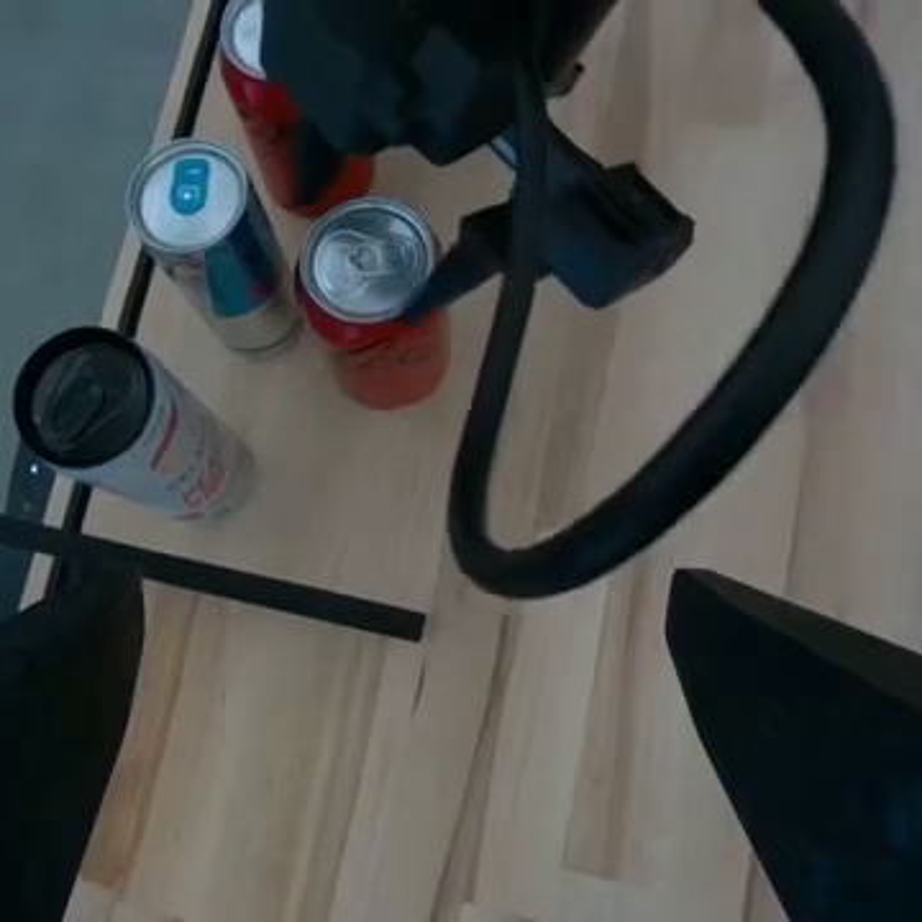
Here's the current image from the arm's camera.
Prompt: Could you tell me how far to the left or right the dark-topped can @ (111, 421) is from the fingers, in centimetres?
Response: 9.9 centimetres to the left, roughly.

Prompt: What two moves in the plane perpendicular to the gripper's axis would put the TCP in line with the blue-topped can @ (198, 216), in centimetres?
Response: Move the gripper 7.5 centimetres to the left and 3.7 centimetres up.

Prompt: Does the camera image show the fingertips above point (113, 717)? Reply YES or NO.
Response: YES.

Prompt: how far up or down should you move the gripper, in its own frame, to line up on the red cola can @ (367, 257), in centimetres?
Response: The up/down offset of the red cola can @ (367, 257) from the tool axis, in the end effector's frame, is 2.2 centimetres up.

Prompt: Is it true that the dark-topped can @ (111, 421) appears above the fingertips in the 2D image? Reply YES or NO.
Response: YES.

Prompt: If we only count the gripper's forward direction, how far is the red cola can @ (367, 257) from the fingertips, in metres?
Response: That'd be 0.245 metres.

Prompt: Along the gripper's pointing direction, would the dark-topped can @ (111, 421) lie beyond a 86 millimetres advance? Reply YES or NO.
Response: YES

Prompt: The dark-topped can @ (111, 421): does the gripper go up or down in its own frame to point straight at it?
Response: In the gripper frame, pointing straight at the dark-topped can @ (111, 421) requires the gripper to move down.

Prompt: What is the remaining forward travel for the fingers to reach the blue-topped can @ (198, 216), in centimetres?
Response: Around 25.6 centimetres to go.

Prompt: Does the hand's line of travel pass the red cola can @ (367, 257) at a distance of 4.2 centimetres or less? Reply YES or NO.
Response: YES

